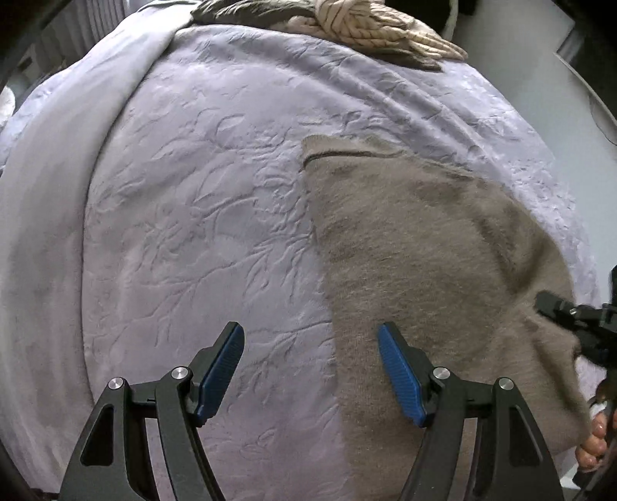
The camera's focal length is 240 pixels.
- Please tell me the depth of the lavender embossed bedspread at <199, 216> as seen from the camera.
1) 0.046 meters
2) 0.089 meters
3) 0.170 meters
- 3
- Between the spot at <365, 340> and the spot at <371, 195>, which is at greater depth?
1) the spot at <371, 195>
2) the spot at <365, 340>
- 1
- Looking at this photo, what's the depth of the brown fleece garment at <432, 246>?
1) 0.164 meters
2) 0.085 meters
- 1
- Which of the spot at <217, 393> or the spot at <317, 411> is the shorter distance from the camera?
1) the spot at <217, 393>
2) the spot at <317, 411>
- 1
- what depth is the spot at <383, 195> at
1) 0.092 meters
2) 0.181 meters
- 2
